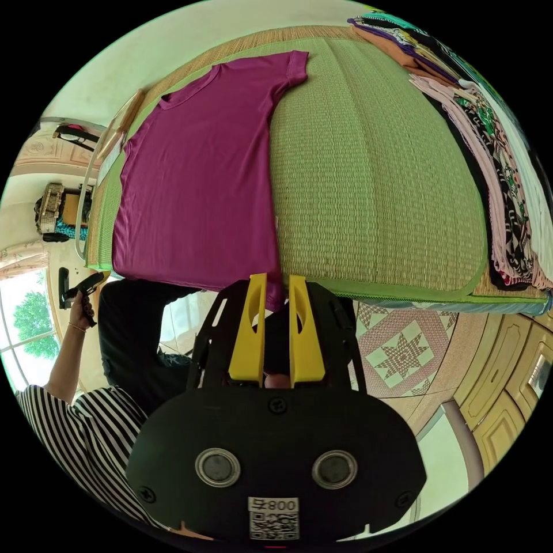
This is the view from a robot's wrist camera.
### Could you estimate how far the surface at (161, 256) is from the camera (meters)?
About 0.287 m.

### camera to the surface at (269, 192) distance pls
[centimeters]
Somewhere near 21.7 cm.

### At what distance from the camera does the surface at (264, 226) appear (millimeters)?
Roughly 223 mm.

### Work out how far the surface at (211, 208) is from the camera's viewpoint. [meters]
Close to 0.246 m.

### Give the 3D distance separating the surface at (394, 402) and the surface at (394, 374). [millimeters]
Somewhere around 309 mm.

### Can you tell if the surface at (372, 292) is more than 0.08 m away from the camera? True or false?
true

